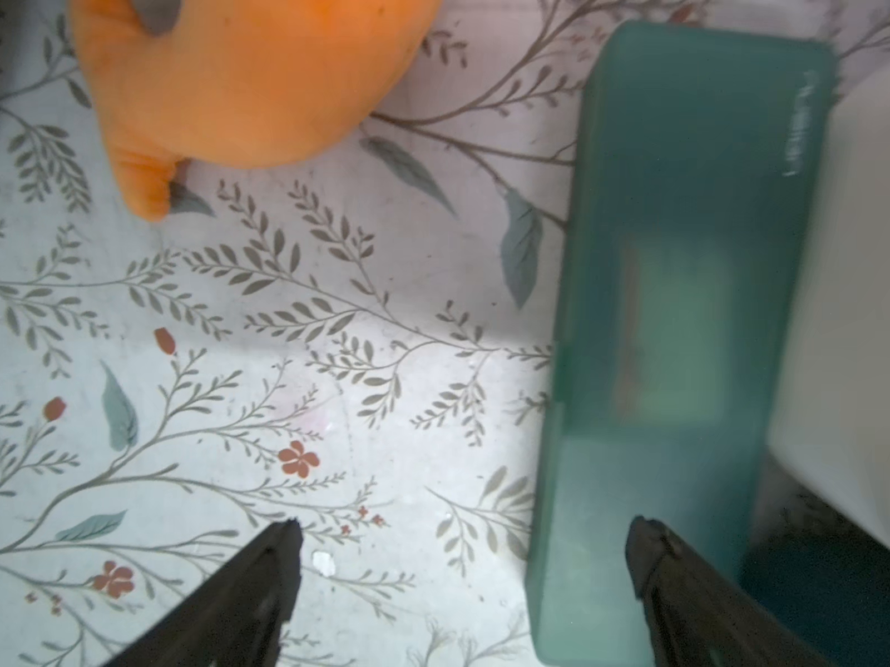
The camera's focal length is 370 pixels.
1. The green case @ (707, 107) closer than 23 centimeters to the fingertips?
Yes.
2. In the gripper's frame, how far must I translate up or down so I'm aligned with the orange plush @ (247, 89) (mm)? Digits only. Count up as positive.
+97
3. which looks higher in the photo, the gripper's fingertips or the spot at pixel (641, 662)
The gripper's fingertips.
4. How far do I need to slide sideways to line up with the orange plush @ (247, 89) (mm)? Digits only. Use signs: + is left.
+58
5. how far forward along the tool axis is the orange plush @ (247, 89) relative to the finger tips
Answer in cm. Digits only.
4.8
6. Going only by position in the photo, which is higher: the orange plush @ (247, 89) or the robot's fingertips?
The orange plush @ (247, 89).
